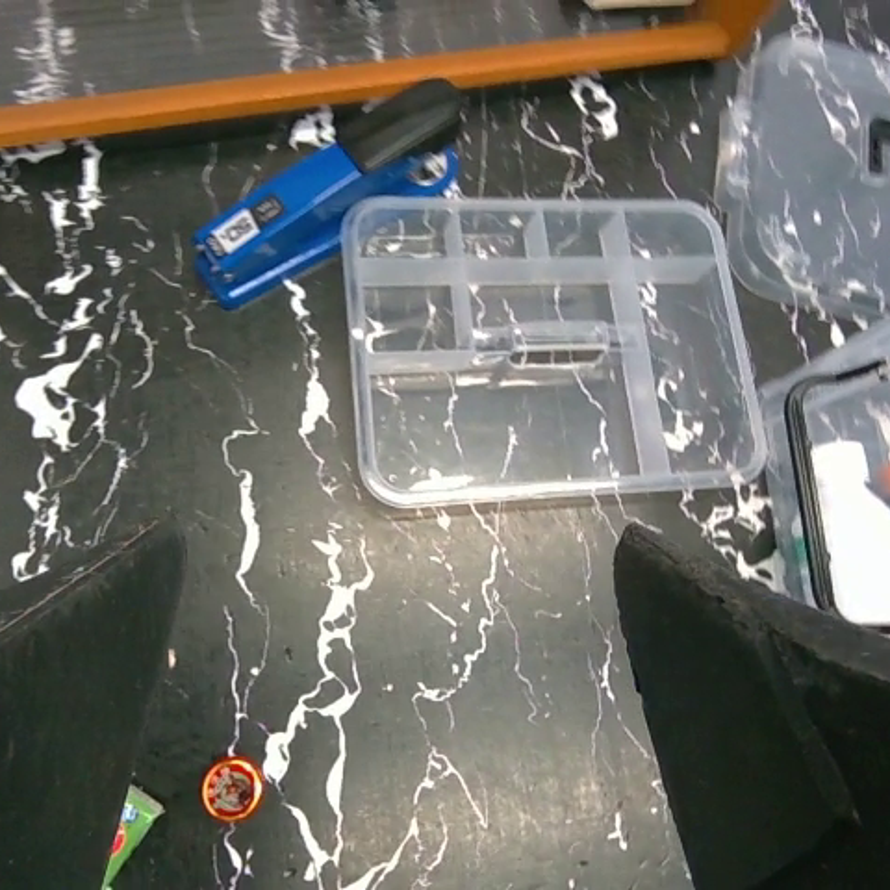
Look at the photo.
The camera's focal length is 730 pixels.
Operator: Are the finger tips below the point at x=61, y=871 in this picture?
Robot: no
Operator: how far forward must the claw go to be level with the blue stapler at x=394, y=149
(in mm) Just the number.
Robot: 244
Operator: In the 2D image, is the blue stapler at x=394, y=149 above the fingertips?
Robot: yes
